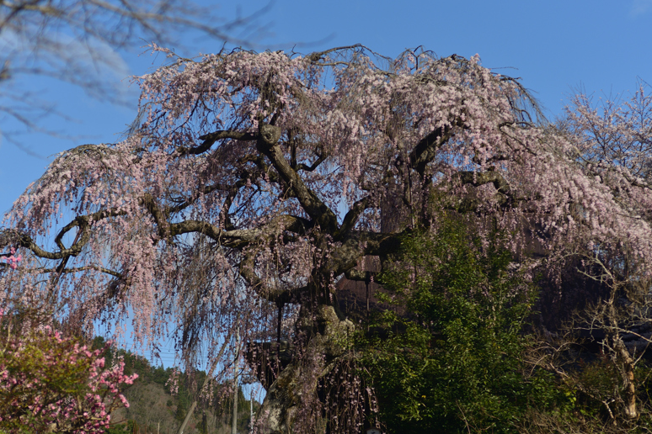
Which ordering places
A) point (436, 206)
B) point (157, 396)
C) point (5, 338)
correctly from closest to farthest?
point (5, 338) → point (436, 206) → point (157, 396)

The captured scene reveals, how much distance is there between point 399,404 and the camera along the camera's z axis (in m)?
12.1

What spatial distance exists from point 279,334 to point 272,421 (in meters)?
1.90

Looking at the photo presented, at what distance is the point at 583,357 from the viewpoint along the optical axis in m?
18.2

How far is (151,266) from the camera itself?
12.6 meters

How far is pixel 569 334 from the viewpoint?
15.2m

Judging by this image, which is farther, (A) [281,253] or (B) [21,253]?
(A) [281,253]

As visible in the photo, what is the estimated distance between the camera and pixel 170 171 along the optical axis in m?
14.1

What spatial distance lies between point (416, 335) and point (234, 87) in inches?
261

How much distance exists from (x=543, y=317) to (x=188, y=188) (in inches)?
541

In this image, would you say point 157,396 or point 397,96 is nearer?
point 397,96

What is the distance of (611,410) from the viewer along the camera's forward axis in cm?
1162

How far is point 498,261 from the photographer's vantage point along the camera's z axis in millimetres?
13281

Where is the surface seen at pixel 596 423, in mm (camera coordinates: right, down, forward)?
(4511, 3443, 10747)

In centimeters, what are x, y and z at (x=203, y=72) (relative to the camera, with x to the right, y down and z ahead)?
(-267, -315, 1442)

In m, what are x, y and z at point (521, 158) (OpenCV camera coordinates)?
(4.28, -1.28, 14.38)

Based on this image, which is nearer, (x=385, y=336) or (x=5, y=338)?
(x=5, y=338)

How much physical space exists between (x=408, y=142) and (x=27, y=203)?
7.92m

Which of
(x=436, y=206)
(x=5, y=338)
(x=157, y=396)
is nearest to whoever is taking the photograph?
(x=5, y=338)

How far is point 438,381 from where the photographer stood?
473 inches

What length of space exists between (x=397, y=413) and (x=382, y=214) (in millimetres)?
4910

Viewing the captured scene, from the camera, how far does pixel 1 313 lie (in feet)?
39.4

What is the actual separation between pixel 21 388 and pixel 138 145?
592 centimetres
